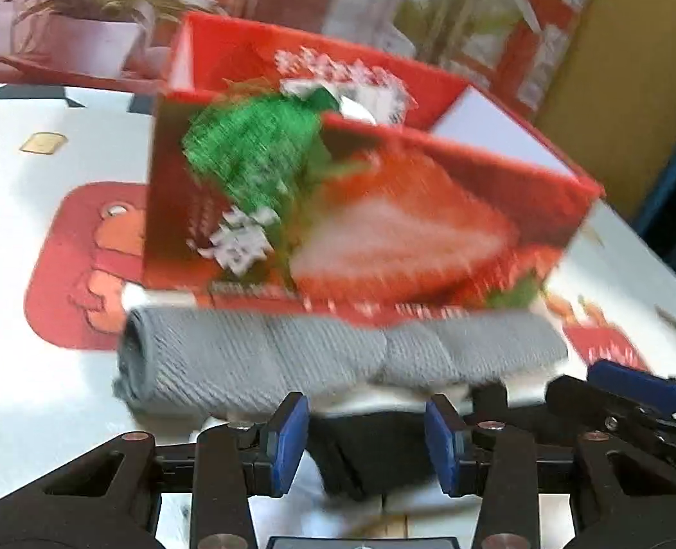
Q1. Compute the depth of point <439, 101> in camera coordinates.
A1. 48 centimetres

Q2. Between point <199, 145> and point <349, 352>, what's closest to the camera?
A2. point <199, 145>

Q3. Point <439, 101> is how far from point <9, 344>?
A3. 45 centimetres

Q4. How long would a straight line from point <199, 145> to point <380, 501> be?
A4. 19 centimetres

Q5. Checking: how far is point <380, 501> from my camera right now?
A5. 21 centimetres

